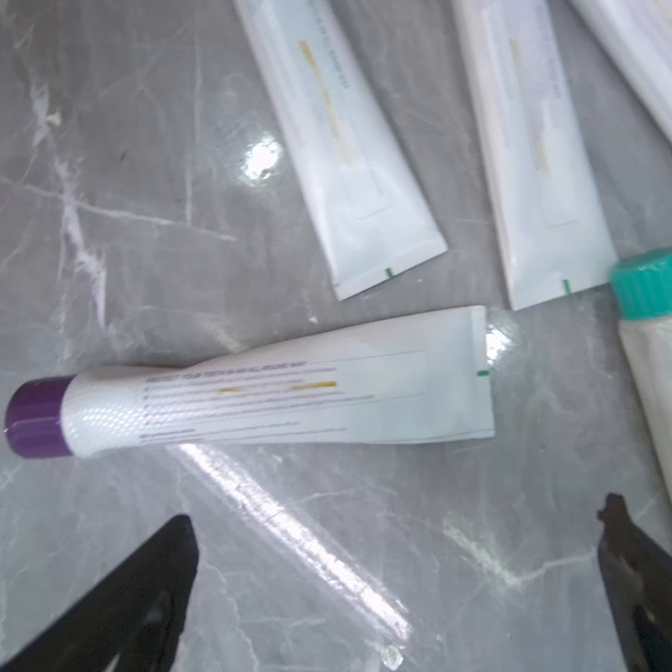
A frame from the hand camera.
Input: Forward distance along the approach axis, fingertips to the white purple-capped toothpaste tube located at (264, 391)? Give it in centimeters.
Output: 6.8 centimeters
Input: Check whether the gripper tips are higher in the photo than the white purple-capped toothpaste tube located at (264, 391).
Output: No
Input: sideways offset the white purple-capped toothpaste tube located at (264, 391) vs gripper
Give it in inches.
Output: Left by 2.1 inches
